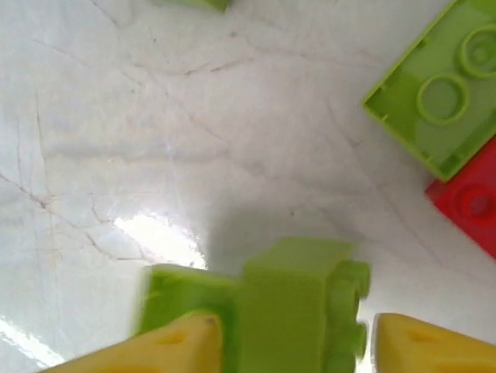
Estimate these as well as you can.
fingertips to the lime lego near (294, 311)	6 millimetres
